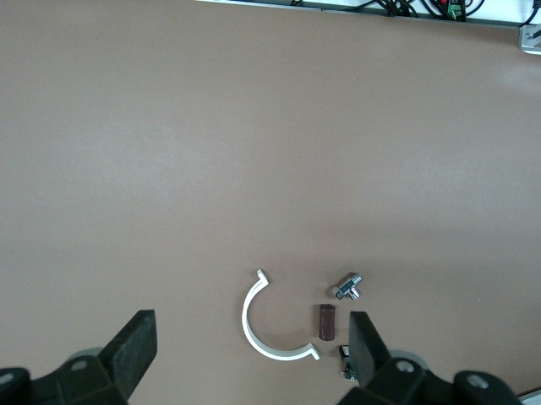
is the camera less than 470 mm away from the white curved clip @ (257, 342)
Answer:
no
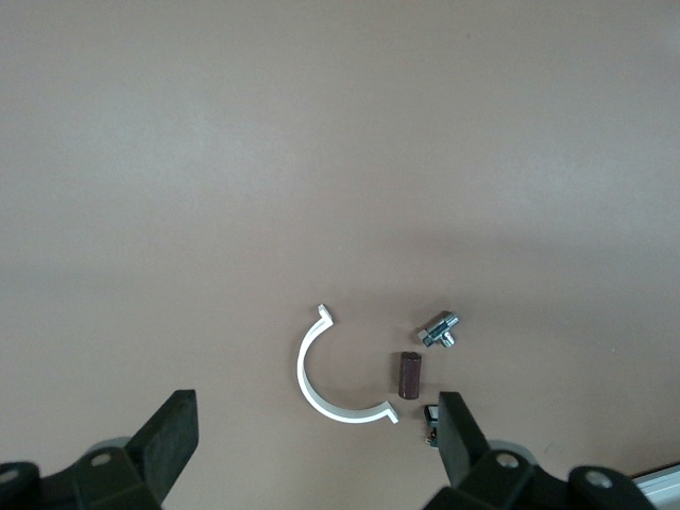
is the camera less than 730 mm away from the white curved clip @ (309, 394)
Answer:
yes
